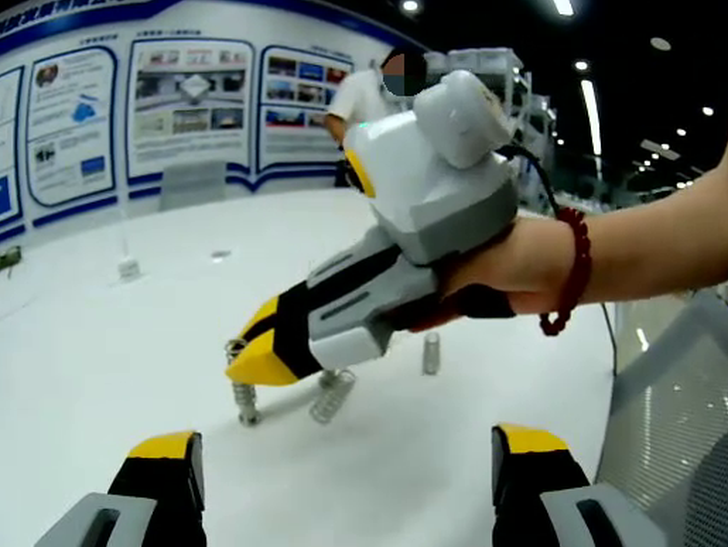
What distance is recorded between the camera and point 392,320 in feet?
0.46

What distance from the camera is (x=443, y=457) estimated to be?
0.18m

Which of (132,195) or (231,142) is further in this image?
(231,142)

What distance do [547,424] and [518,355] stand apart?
0.334 feet

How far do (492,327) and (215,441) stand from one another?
327 mm

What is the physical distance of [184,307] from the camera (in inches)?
12.95

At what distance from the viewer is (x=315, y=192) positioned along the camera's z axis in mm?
1223

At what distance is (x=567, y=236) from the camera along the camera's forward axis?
13.2 cm

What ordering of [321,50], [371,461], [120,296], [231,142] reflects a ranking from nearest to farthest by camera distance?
1. [371,461]
2. [120,296]
3. [231,142]
4. [321,50]

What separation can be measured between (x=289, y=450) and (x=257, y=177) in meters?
2.40

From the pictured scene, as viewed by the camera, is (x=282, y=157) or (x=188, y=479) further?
(x=282, y=157)

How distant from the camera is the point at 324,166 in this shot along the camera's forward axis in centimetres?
267.3

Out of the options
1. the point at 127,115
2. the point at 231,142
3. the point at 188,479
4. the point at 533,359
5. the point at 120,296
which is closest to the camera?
the point at 188,479

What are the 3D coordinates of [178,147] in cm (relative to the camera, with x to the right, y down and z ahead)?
(-127.8, -91.8, 168.5)

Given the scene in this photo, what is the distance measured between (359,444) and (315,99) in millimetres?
2746

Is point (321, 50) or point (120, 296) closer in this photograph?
point (120, 296)

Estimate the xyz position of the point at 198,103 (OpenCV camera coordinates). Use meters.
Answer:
(-1.146, -1.246, 1.655)

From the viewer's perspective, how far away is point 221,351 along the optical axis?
264 mm

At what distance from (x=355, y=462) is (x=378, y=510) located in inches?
1.57

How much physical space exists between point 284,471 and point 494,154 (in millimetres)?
215

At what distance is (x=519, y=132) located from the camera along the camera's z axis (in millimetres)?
2716

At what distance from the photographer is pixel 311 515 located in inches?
5.18

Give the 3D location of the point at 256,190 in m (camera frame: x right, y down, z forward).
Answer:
(-0.866, -0.694, 2.275)
